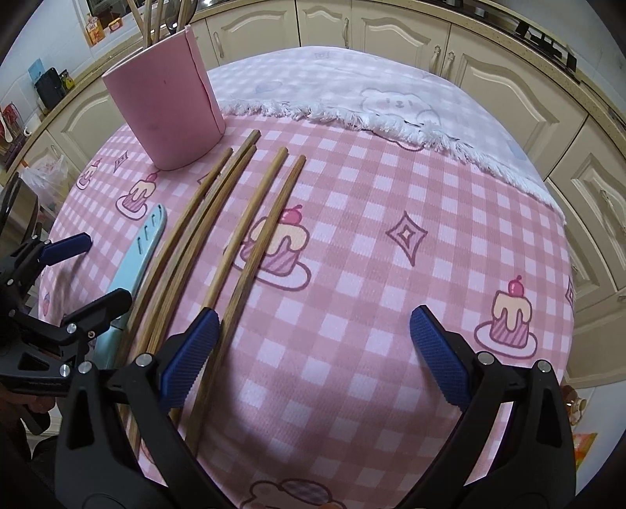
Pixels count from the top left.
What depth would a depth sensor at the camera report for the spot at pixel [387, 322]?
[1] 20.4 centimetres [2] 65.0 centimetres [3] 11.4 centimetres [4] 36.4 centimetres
3
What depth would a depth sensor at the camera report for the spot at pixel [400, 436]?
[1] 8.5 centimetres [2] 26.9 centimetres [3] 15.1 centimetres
1
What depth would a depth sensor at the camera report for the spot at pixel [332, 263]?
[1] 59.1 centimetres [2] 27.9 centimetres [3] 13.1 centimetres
3
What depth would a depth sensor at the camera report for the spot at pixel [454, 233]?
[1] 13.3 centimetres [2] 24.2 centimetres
1
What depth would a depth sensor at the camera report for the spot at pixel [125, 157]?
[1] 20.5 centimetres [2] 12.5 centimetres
1
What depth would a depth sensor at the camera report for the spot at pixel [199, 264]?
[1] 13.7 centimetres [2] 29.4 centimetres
1
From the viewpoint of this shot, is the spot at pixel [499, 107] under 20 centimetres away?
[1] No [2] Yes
1
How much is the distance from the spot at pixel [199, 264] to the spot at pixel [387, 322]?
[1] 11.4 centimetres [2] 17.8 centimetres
1
